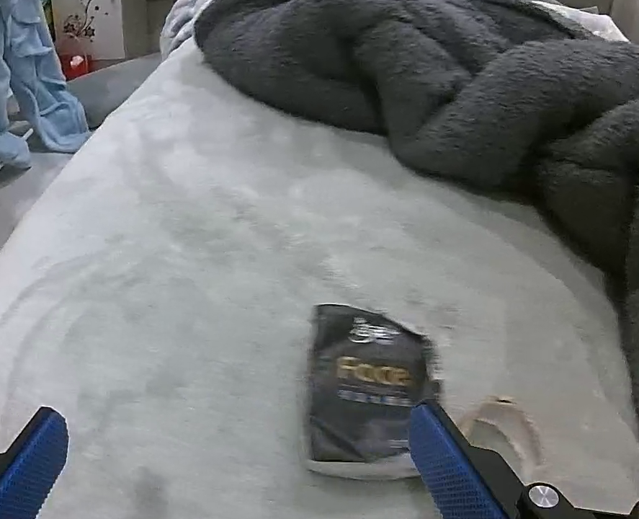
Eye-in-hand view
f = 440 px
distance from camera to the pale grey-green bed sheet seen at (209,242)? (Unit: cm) 24.2
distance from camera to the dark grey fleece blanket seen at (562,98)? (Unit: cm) 26.0
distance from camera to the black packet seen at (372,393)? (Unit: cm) 16.9
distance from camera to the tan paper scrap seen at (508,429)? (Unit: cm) 16.6
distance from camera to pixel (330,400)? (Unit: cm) 16.3
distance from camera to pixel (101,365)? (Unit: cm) 17.1
